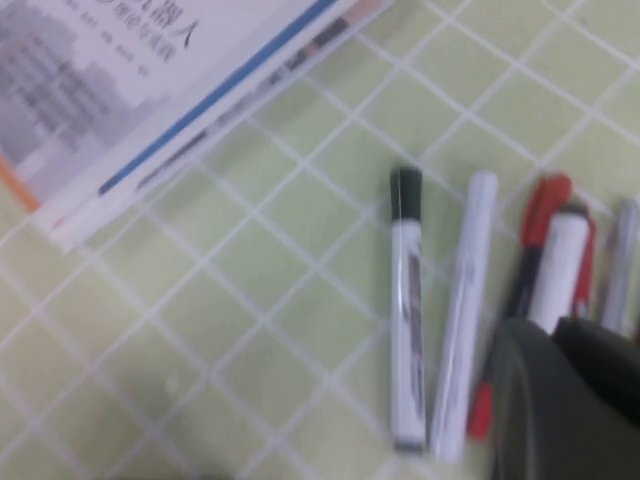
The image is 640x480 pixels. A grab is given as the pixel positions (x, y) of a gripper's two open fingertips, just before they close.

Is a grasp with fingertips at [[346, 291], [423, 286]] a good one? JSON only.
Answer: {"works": false, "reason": "slips"}

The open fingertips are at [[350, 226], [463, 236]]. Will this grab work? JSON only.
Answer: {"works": false, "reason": "blocked"}

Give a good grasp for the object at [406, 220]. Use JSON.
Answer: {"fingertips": [[370, 226], [442, 225]]}

